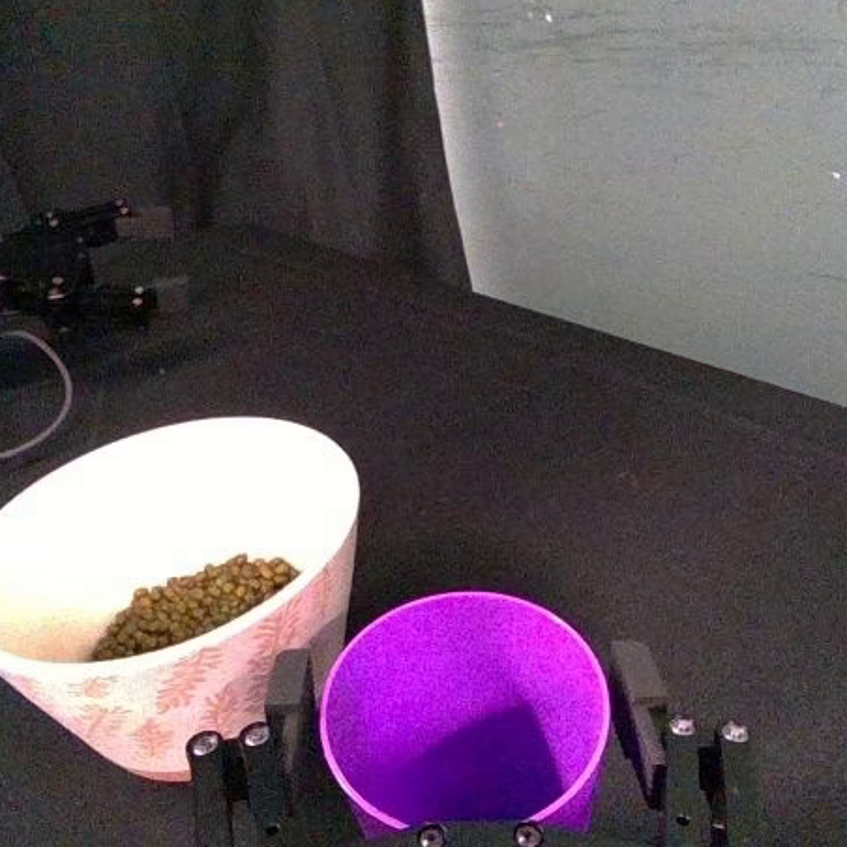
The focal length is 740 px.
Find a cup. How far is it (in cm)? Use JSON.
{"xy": [177, 499], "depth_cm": 30.7}
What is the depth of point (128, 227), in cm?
45.2
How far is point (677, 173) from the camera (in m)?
0.728
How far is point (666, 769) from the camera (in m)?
0.129
